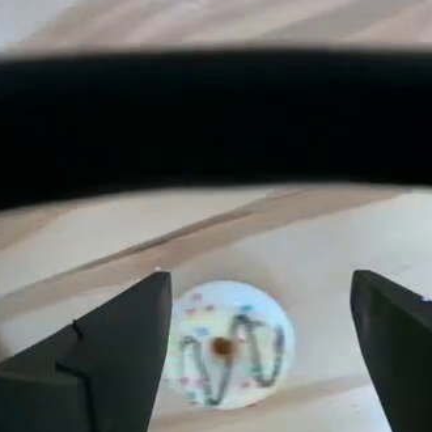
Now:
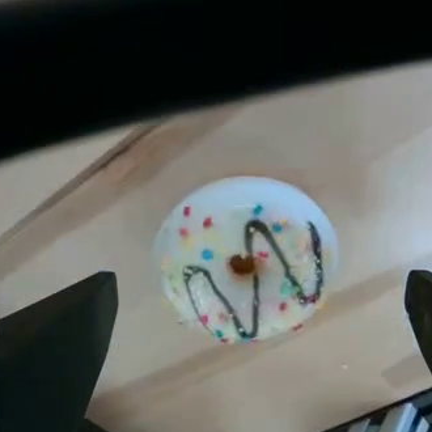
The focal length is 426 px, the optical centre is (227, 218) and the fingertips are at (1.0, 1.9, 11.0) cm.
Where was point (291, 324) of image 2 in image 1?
[247, 401]
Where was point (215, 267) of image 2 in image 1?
[204, 342]
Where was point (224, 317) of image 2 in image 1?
[200, 383]
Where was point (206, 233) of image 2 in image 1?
[205, 316]
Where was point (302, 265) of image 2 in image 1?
[267, 355]
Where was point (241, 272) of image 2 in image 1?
[220, 353]
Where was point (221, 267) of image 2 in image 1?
[208, 344]
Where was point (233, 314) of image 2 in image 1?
[207, 383]
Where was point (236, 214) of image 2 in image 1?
[231, 307]
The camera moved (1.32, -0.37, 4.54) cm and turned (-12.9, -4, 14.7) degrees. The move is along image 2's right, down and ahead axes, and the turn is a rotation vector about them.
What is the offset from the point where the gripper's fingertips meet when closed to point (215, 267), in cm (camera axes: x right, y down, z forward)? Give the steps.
Match in image 1: (204, 342)
Lens distortion: small
With the camera's turn undone = (204, 342) rotated by (12.9, 4, -14.7) degrees = (253, 242)
Disparity in x = 253 − 215 = 38 px
Pixels from centre = 253 − 227 = 26 px
Depth = (focal length × move right − pixels from centre × move ahead) ÷ disparity = (426 × 1.32 − 26 × 4.54) ÷ 38 = (562.32 − 118.04) ÷ 38 = 444.28 ÷ 38 = 11.7 cm
Right of the camera = (x − centre x) × depth ÷ focal length = (215 − 227) × 11.7 ÷ 426 = -0.3 cm
Down from the camera = (y − centre y) × depth ÷ focal length = (267 − 218) × 11.7 ÷ 426 = 1.3 cm
Offset = (right, down, depth) − fingertips = (-0.3, 1.3, 11.7) − (1.0, 1.9, 11.0) = (-1.3, -0.6, 0.7) cm
Between the fingers? maybe
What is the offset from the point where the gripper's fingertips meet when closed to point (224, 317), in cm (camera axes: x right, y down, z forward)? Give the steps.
Match in image 1: (200, 383)
Lens distortion: small
With the camera's turn undone = (200, 383) rotated by (12.9, 4, -14.7) degrees = (259, 279)
Disparity in y = 279 − 317 = -38 px
Pixels from centre = 279 − 218 = 61 px
Depth = (focal length × move down − pixels from centre × move ahead) ÷ disparity = (426 × (-0.37) − 61 × 4.54) ÷ (-38) = (-157.62 − 276.94) ÷ (-38) = -434.56 ÷ (-38) = 11.4 cm
Right of the camera = (x − centre x) × depth ÷ focal length = (224 − 227) × 11.4 ÷ 426 = -0.1 cm
Down from the camera = (y − centre y) × depth ÷ focal length = (317 − 218) × 11.4 ÷ 426 = 2.6 cm
Offset = (right, down, depth) − fingertips = (-0.1, 2.6, 11.4) − (1.0, 1.9, 11.0) = (-1.1, 0.7, 0.4) cm
Between the fingers? yes
